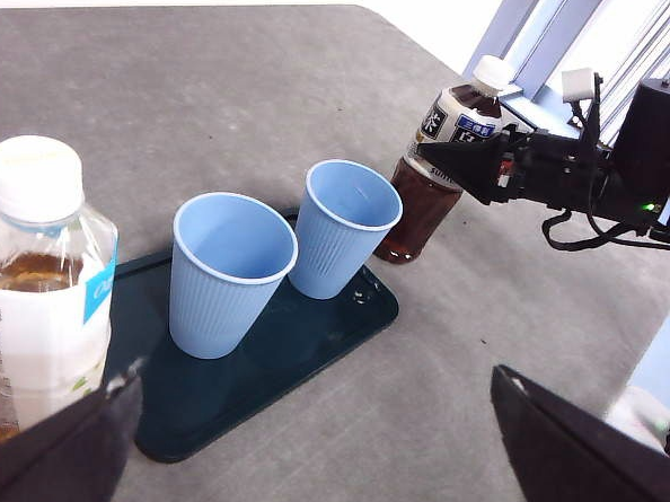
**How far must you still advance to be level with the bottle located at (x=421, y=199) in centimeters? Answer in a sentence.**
Looking down the gripper's axis, the fingertips are behind the bottle located at (x=421, y=199) by 38.0 cm.

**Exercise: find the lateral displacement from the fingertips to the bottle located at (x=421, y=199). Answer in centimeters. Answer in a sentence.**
Compared with the fingertips, the bottle located at (x=421, y=199) sits off to the side by 9.9 cm right.

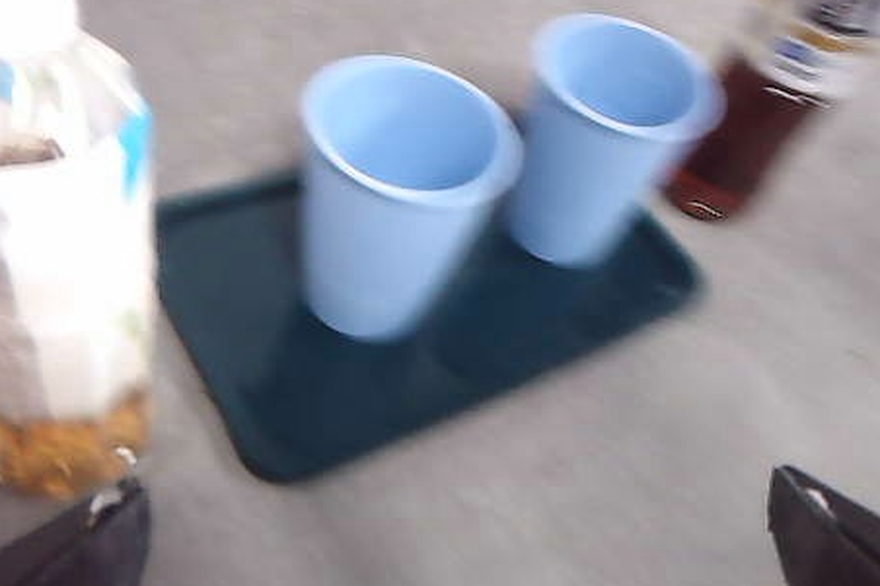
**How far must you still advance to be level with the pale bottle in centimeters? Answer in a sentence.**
Looking down the gripper's axis, the fingertips are behind the pale bottle by 11.8 cm.

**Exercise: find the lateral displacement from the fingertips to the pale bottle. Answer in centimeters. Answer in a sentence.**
Compared with the fingertips, the pale bottle sits off to the side by 11.5 cm left.

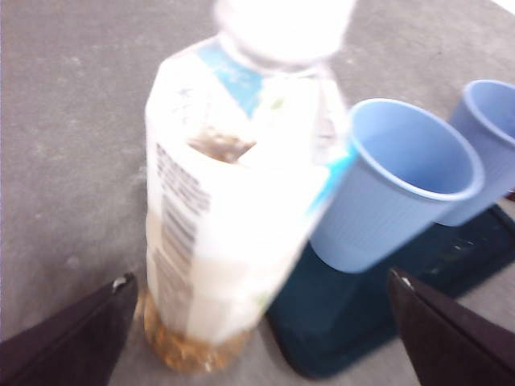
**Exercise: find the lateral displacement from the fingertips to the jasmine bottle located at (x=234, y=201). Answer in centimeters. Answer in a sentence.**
Compared with the fingertips, the jasmine bottle located at (x=234, y=201) sits off to the side by 0.9 cm left.

